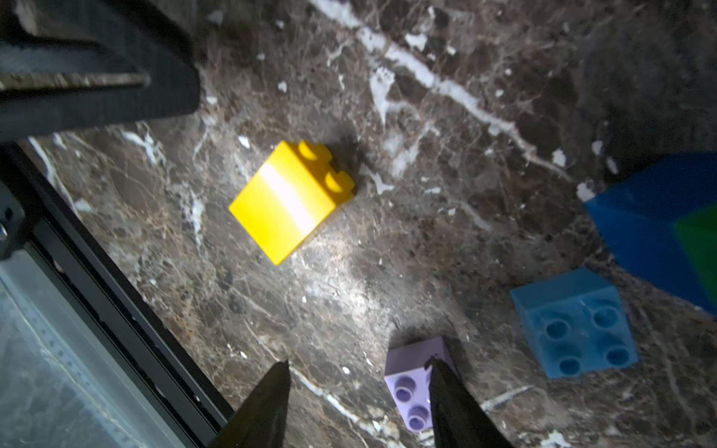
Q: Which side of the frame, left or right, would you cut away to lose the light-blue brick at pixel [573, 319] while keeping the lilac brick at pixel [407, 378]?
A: right
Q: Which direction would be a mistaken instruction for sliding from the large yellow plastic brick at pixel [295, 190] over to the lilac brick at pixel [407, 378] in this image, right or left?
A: left
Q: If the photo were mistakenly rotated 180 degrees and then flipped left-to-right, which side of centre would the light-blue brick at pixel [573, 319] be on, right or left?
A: right
